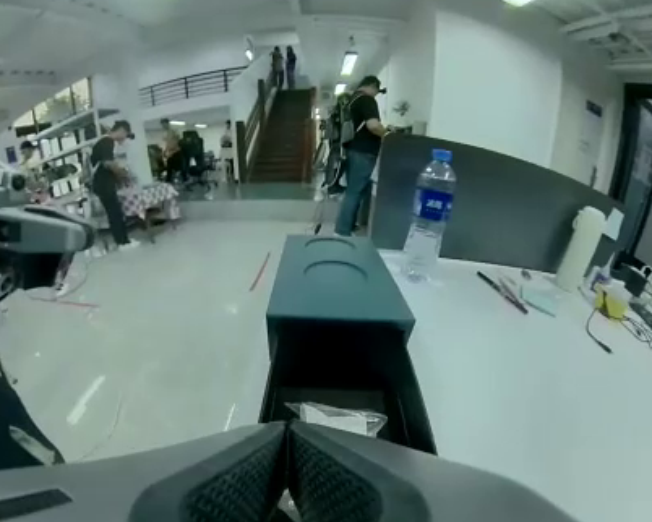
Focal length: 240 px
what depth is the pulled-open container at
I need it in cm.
about 27.0 cm
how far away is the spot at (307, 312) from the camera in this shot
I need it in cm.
about 23.2 cm
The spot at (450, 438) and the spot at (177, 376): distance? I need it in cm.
about 120.3 cm
